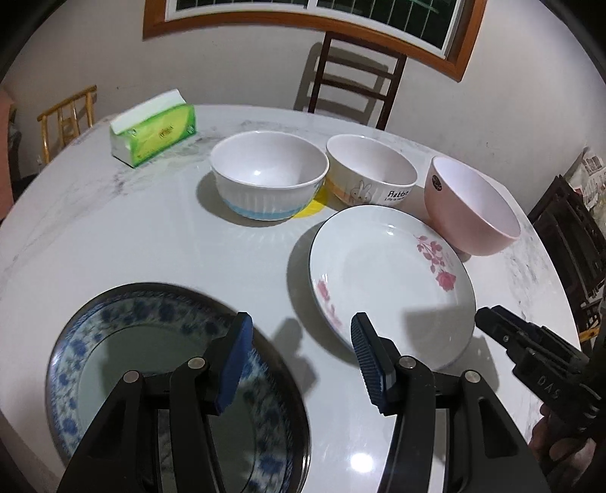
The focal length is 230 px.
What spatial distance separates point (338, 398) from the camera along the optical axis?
0.481ft

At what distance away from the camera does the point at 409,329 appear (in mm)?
186

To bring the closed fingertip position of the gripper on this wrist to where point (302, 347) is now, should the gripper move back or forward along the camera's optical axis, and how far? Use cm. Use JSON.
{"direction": "forward", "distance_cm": 3.6}

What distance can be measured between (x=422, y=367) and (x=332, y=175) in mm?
212

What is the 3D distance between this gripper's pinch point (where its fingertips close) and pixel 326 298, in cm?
5.0

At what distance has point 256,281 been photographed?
0.20m

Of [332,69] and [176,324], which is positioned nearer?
[176,324]

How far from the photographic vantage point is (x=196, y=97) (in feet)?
2.72

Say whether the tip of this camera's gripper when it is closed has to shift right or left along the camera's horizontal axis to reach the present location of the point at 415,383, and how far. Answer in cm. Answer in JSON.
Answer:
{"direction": "right", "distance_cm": 3.7}

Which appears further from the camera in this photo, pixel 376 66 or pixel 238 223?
pixel 376 66

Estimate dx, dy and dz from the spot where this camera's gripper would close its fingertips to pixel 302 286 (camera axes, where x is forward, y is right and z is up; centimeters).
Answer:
(6.8, 0.1, 1.0)

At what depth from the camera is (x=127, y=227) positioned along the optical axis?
0.20 m

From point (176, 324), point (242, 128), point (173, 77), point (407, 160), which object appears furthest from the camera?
point (173, 77)

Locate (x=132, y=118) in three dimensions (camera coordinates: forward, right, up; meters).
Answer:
(0.233, -0.256, 0.211)

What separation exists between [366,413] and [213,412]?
0.13m

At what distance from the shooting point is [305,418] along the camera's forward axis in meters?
0.12

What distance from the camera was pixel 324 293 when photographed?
0.591 ft

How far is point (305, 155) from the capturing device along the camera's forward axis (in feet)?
0.80

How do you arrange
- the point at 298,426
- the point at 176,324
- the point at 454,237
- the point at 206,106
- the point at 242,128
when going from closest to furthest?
the point at 298,426, the point at 176,324, the point at 454,237, the point at 242,128, the point at 206,106

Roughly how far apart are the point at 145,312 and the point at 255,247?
116 mm

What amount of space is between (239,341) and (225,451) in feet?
0.30

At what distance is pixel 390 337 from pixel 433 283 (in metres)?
0.09

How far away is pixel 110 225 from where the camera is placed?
200mm

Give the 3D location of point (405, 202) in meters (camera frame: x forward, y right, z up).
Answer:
(0.307, 0.149, 0.080)

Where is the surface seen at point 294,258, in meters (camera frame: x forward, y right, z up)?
(0.216, -0.007, 0.000)

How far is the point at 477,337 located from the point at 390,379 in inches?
8.23

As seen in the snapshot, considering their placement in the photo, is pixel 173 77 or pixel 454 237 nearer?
pixel 454 237
